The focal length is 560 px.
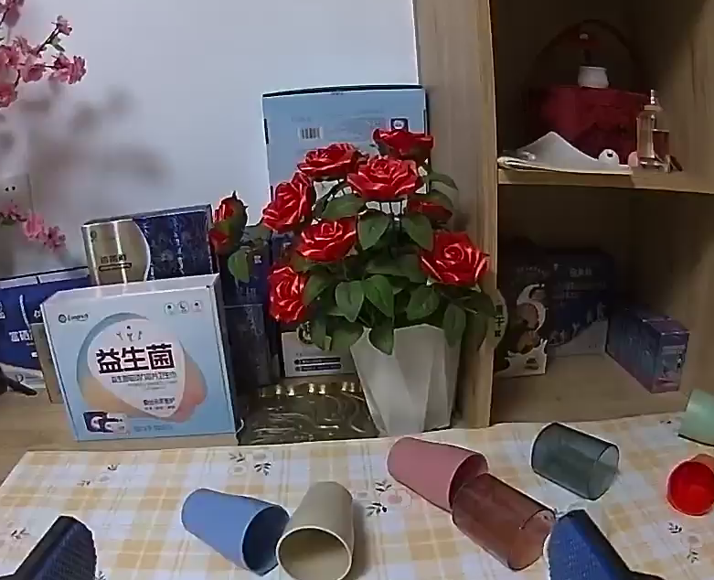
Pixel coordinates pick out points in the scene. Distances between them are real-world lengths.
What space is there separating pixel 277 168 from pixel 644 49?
2.349 feet

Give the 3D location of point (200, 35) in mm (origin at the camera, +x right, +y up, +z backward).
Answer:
(-274, 471, -925)

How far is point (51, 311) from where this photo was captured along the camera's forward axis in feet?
2.447

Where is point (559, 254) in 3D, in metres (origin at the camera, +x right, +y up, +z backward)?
(0.377, 0.071, -0.999)

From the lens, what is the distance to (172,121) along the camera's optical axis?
96.6 cm

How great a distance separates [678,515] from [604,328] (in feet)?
1.784

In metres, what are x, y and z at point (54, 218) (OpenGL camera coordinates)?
(-0.591, 0.156, -0.992)

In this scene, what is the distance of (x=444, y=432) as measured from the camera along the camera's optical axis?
75.3cm

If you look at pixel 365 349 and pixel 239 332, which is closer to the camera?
pixel 365 349

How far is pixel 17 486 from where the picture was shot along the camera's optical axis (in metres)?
0.634

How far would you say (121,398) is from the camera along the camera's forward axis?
0.792 metres

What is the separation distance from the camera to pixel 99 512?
1.928 feet

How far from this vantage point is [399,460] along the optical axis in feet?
2.057

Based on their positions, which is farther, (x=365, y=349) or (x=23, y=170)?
(x=23, y=170)

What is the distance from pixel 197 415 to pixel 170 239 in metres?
0.278

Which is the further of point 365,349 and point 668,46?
point 668,46

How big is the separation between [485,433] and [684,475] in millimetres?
285

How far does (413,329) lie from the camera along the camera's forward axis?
70.3cm

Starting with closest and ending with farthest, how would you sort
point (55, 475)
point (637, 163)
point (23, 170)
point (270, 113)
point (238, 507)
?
point (238, 507) < point (55, 475) < point (637, 163) < point (270, 113) < point (23, 170)

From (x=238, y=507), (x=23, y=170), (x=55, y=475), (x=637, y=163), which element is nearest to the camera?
(x=238, y=507)

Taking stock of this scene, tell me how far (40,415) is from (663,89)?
1.264m

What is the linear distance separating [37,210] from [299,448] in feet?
2.365

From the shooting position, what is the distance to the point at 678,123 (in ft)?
2.716
